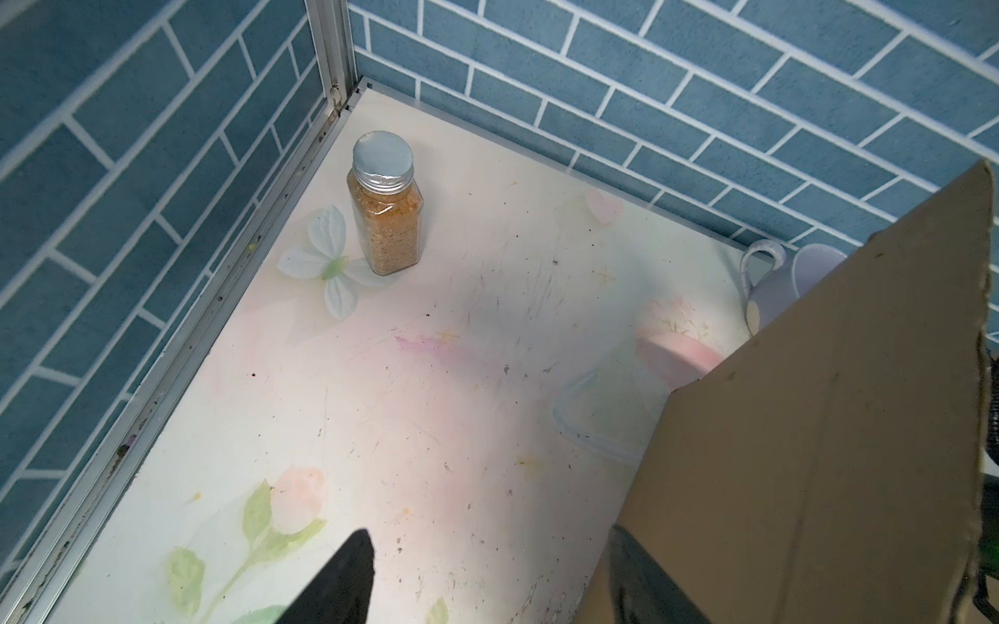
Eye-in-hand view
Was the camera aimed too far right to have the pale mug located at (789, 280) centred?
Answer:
no
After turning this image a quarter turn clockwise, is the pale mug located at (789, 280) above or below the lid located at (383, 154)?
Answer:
below
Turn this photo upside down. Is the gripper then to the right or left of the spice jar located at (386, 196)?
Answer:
left
